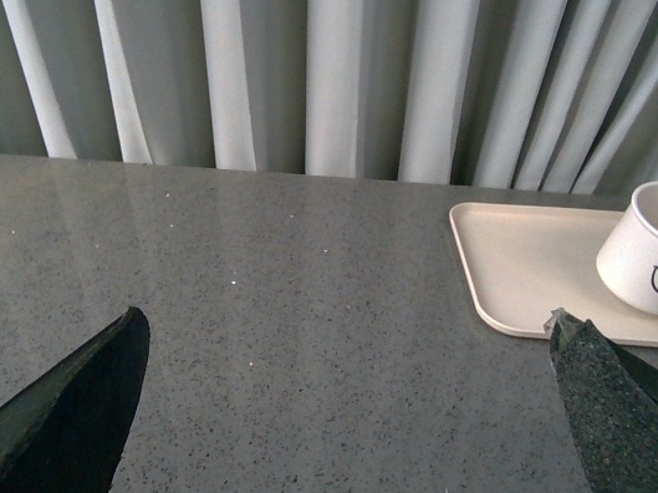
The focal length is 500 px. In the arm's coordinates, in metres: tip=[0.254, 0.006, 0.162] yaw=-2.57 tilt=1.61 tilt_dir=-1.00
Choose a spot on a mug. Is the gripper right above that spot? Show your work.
Mug: pixel (647, 259)
Where the gripper would land: below the picture
Gap right in the picture ~ 0.281 m
Gap up in the picture ~ 0.264 m
Picture right, in the arm's axes = (cos(yaw), sin(yaw)) = (cos(-2.57), sin(-2.57)) = (-0.841, -0.541)
Picture up, in the arm's axes = (-sin(yaw), cos(yaw)) = (0.541, -0.841)
Move = gap right * picture right + gap up * picture up = 0.281 * (-0.841, -0.541) + 0.264 * (0.541, -0.841) = (-0.093, -0.374) m
Goal = tip + move = (0.254, 0.006) + (-0.093, -0.374) = (0.161, -0.368) m
Distance to move = sqrt((-0.093)**2 + (-0.374)**2) = 0.385 m
Lined up (within 0.02 m)? 0.385 >= 0.02, so no
